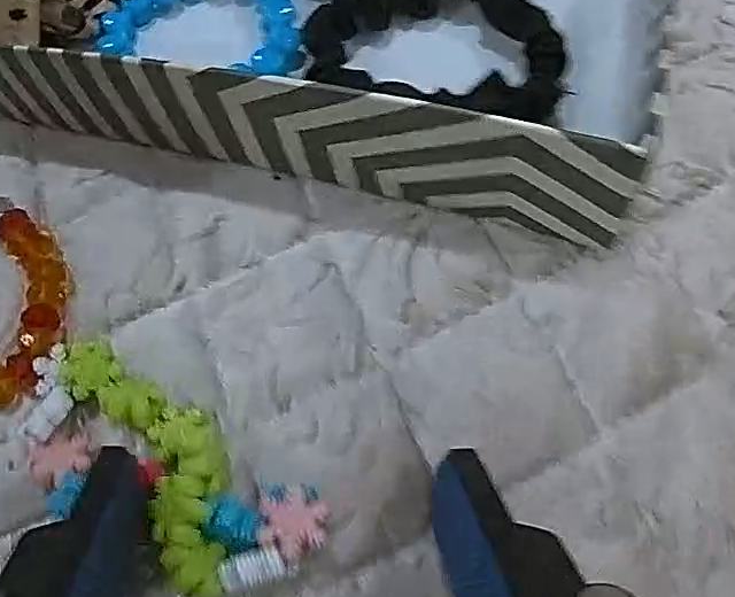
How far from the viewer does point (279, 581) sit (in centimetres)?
12.2

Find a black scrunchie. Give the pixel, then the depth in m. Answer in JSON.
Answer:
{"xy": [440, 36], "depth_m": 0.180}

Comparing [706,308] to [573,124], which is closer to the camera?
[706,308]

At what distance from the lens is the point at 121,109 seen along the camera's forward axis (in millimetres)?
157

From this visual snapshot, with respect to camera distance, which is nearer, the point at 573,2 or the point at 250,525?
the point at 250,525

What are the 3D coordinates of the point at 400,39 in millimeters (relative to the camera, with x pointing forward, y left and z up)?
(181, -10, 69)

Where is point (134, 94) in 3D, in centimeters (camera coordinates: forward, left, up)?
(14.9, 5.2, 4.6)

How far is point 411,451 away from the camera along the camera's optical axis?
5.26 inches

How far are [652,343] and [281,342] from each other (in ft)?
0.255

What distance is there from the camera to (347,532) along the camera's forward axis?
12.6 cm

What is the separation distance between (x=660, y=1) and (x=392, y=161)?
0.248 feet

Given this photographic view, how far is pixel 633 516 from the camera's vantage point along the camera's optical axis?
0.124 m

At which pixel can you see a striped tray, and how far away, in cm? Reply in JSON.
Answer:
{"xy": [383, 150], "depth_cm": 14.1}

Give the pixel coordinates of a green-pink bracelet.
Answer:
[193, 489]

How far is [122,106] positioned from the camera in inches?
6.12

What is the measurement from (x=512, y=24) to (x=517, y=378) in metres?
0.088

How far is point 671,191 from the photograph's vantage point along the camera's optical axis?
15.6 cm

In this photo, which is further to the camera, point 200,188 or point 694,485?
point 200,188

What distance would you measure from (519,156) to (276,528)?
8.0 centimetres

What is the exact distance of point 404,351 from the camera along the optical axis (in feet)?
0.470
